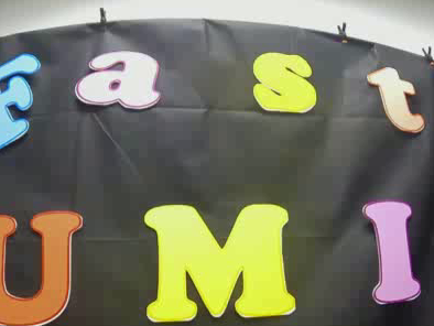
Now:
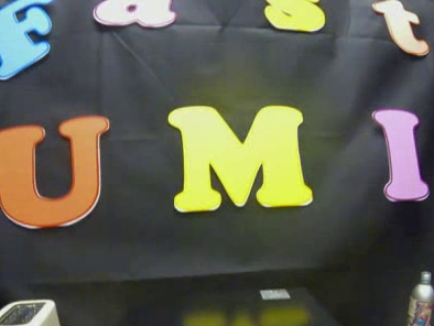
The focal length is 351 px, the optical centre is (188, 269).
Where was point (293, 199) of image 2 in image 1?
[274, 309]
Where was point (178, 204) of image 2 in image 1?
[152, 314]
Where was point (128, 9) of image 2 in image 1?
[111, 86]
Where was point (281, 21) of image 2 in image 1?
[270, 101]
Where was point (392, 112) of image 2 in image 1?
[384, 204]
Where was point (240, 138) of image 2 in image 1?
[220, 242]
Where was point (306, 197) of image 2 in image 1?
[288, 306]
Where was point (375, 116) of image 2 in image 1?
[365, 210]
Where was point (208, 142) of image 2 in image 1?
[186, 247]
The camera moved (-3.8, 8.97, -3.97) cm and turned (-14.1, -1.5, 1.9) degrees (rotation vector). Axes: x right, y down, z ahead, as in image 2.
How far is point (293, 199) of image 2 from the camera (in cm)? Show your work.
Same point in image 1: (274, 309)
Lens distortion: too large to triangulate
Depth ≈ 82.0 cm
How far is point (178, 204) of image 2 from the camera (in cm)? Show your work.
Same point in image 1: (152, 314)
Lens distortion: too large to triangulate
Depth ≈ 81.4 cm
